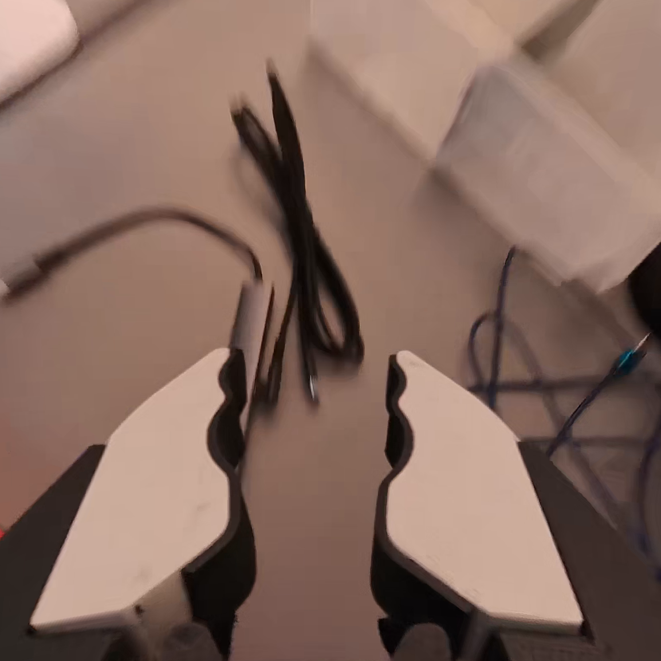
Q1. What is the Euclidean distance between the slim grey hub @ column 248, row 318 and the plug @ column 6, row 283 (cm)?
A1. Roughly 14.1cm.

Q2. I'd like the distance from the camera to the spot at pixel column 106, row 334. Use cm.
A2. Depth: 27.8cm.

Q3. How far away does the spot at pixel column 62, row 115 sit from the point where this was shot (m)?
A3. Somewhere near 0.322m.

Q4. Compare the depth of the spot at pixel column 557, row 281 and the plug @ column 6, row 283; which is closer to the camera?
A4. The nearer one is the plug @ column 6, row 283.

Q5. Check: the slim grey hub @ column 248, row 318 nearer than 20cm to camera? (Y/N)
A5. N

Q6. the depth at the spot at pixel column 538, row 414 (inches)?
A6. It's roughly 12.4in from the lens.

